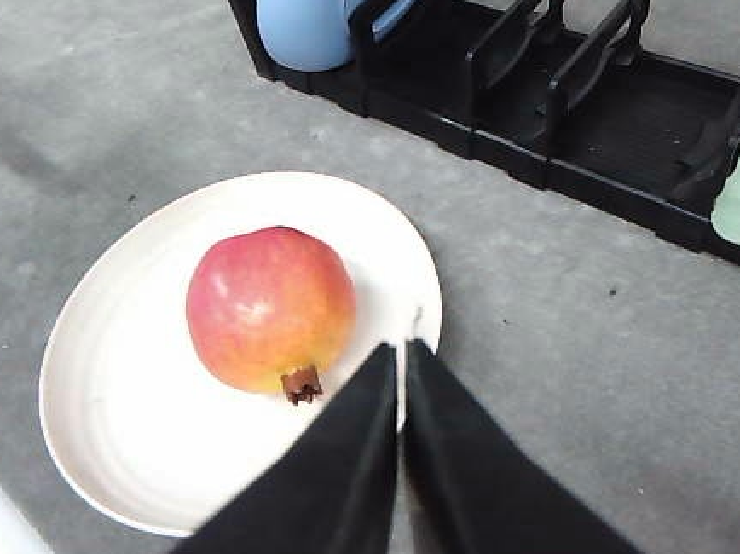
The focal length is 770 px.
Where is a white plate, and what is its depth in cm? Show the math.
Position in the image: (154, 440)
Edge pixels: (54, 461), (392, 207)
Size in the image = √((392 − 54)² + (461 − 207)²) = 423 px
Physical size ≈ 20.3 cm
Distance from the camera = focal length × physical size / size in the image = 770 × 20.3 / 423 = 37.0 cm
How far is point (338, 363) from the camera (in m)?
0.385
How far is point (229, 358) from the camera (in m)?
0.346
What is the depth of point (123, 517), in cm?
32.9
